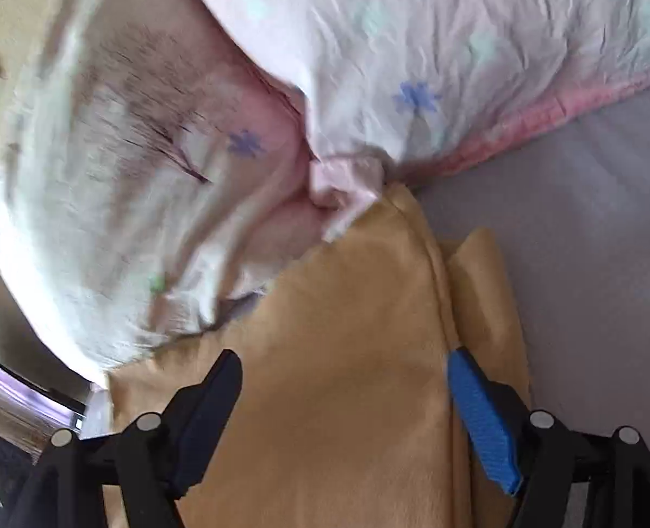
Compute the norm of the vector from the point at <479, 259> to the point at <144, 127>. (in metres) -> About 0.25 m.
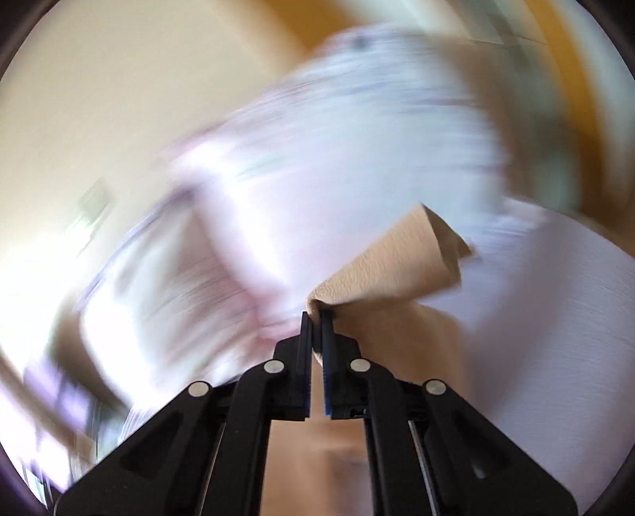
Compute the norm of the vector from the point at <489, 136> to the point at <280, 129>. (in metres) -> About 0.28 m.
